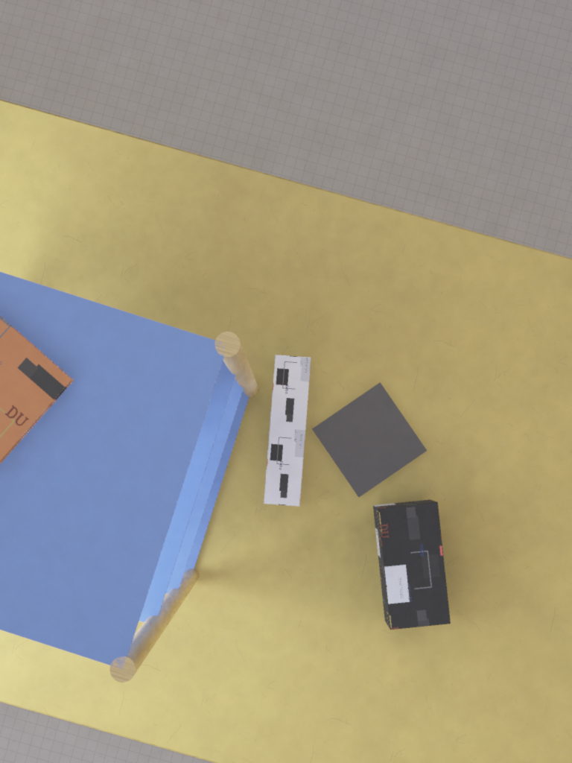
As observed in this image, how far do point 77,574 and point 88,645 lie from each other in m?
0.051

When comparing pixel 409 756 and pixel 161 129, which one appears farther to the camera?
pixel 161 129

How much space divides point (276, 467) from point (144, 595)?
67.4cm

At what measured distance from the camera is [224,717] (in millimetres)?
1613

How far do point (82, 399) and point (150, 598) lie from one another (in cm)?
28.6

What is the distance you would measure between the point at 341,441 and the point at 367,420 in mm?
42

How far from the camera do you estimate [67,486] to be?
93.1 cm

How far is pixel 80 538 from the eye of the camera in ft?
3.047

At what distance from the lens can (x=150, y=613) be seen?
1155 mm

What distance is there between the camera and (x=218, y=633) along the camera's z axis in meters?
1.618

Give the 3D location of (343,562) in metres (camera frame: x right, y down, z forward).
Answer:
(0.072, 0.225, 1.623)

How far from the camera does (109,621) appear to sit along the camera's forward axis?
0.925 meters

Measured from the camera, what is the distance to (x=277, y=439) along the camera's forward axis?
62.80 inches

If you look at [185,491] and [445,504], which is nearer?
[185,491]

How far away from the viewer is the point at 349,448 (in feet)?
5.338

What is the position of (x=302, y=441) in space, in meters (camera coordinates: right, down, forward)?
(0.020, 0.073, 1.595)

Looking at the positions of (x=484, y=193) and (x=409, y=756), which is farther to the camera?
(x=484, y=193)
